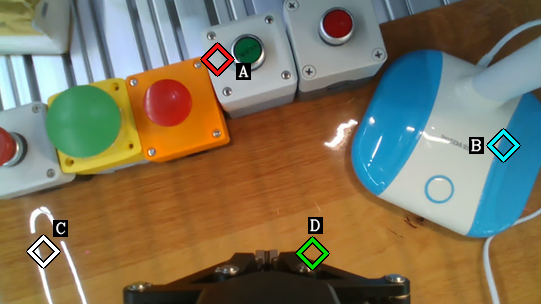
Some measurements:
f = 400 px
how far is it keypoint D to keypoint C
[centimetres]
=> Around 26.5 cm, point to point.
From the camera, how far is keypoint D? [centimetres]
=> Close to 40.1 cm.
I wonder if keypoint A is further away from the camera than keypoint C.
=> no
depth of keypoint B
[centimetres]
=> The camera is 37.6 cm from keypoint B.
